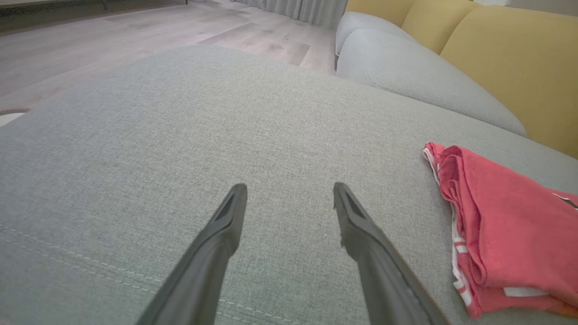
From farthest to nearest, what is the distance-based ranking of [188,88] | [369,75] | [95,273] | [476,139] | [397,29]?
[397,29] > [369,75] > [476,139] > [188,88] > [95,273]

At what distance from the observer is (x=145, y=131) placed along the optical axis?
212mm

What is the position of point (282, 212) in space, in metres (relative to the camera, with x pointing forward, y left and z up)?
(0.182, 0.005, -0.034)

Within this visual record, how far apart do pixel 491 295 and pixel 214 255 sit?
0.211 m

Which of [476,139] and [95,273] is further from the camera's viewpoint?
[476,139]

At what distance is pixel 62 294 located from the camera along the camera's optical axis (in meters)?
0.126

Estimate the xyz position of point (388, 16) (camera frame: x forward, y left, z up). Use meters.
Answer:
(2.279, -1.058, 1.651)

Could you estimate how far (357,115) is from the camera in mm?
307

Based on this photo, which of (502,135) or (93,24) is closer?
(502,135)

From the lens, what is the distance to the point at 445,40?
4.603 feet

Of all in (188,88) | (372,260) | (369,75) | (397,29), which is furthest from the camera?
(397,29)

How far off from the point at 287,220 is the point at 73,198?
16.3 cm

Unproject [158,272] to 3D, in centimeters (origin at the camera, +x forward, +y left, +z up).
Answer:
(14.2, 8.6, -6.6)

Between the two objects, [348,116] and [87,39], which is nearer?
[348,116]

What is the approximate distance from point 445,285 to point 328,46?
2.593m

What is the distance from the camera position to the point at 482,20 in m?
1.068

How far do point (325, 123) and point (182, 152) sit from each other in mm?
167

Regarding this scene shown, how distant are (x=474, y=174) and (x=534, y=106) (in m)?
0.820

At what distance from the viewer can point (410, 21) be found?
2.065 m

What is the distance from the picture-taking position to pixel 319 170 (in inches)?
8.57

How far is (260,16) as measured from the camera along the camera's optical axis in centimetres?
278.2

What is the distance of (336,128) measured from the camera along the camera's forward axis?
272mm

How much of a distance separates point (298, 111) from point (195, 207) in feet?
0.585
